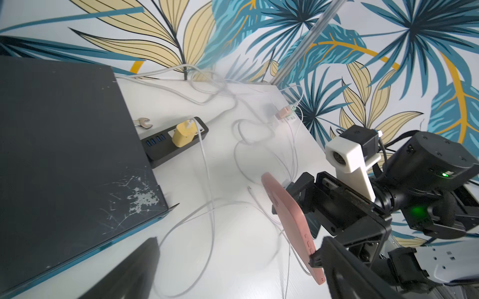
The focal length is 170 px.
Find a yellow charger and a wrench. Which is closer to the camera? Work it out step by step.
Yellow charger: at (182, 134), depth ≈ 32.2 cm
Wrench: at (143, 122), depth ≈ 36.3 cm
Comparison: 32.2 < 36.3
Closer: yellow charger
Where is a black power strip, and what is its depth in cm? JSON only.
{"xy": [166, 150], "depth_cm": 33.3}
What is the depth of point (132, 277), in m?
0.073
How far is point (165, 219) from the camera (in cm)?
29.8
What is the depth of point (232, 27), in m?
0.498
